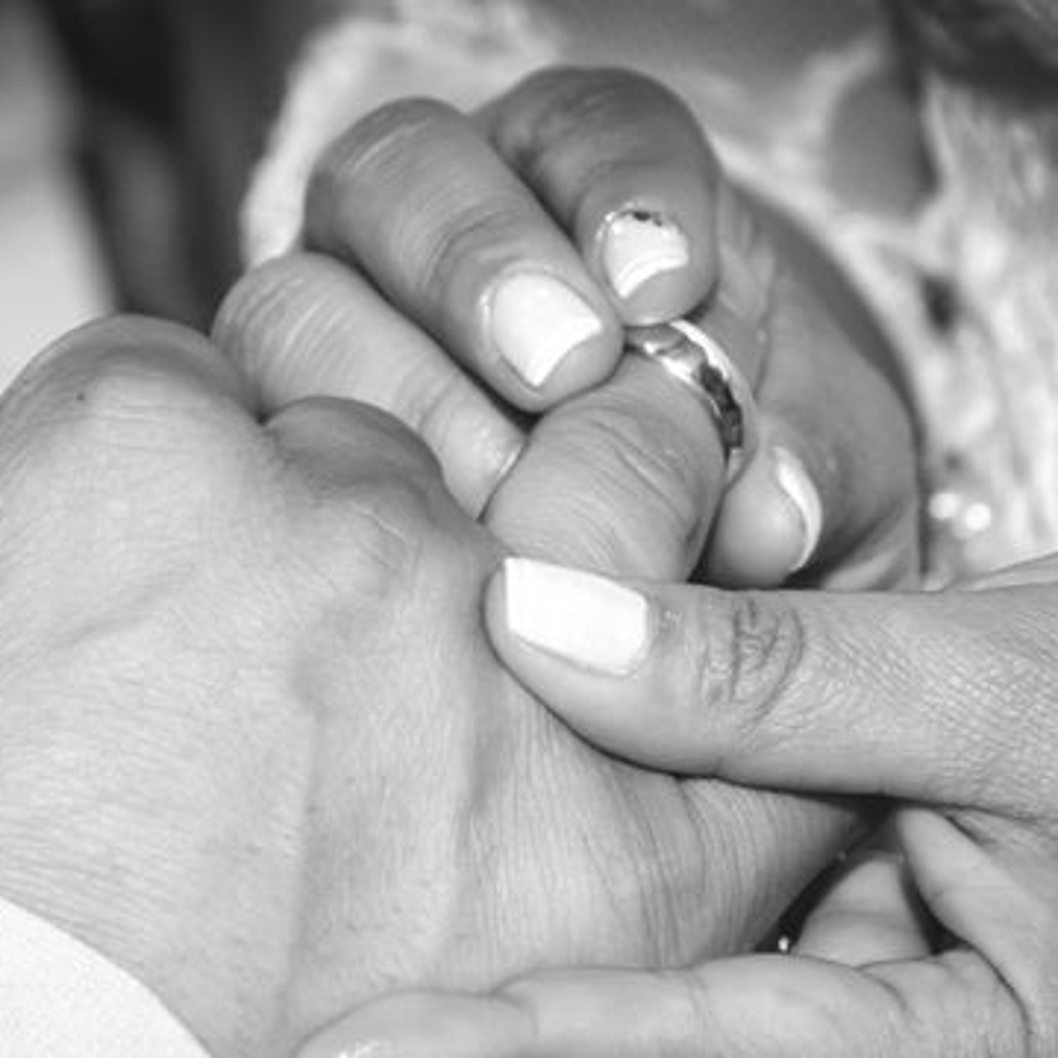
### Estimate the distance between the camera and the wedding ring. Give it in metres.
About 0.312 m

